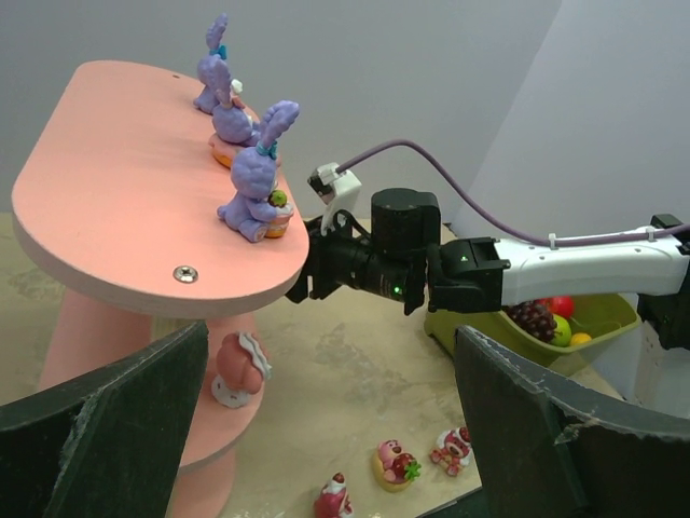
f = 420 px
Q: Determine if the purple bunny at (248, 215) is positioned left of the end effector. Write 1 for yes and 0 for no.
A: 1
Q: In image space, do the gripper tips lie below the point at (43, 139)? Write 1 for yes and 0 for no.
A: 1
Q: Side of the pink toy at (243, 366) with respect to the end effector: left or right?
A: left
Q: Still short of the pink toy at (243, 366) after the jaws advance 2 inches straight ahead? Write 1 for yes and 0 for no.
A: 1
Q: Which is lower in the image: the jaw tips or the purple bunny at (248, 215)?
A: the jaw tips
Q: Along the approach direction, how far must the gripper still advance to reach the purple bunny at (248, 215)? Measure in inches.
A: 5.0 inches
